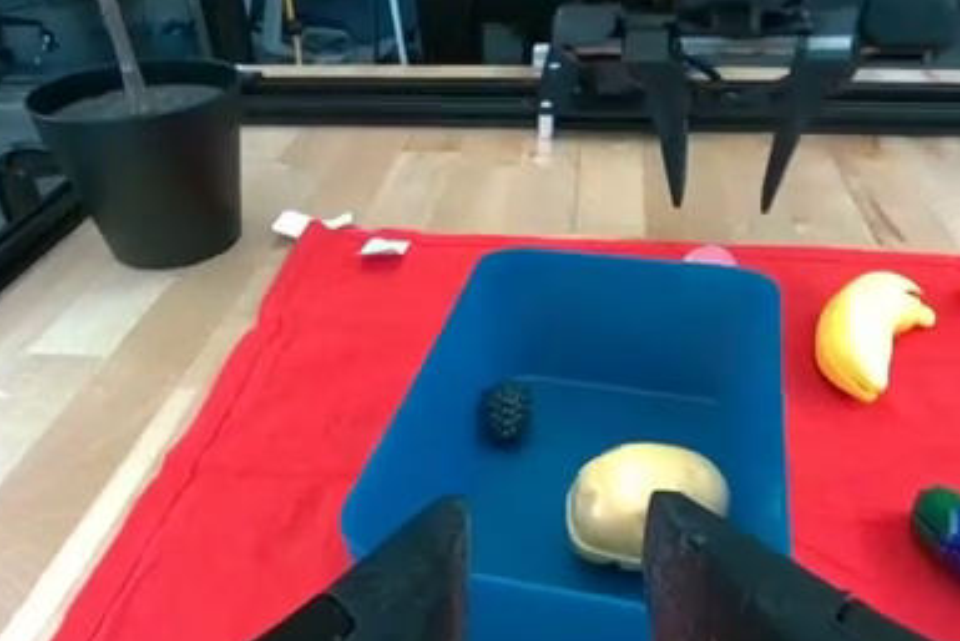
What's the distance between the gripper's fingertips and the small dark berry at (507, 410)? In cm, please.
About 23.6 centimeters straight-line.

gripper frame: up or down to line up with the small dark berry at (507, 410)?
It's down in the gripper's frame.

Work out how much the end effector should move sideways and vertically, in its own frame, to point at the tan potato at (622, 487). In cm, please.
Go 3.6 centimeters right and 7.3 centimeters down.

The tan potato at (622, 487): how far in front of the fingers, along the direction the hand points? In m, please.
About 0.159 meters.

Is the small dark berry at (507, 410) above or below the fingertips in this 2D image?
In the 2D image, the small dark berry at (507, 410) is above the fingertips.

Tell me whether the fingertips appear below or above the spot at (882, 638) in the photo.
In the photo, the fingertips are above the spot at (882, 638).

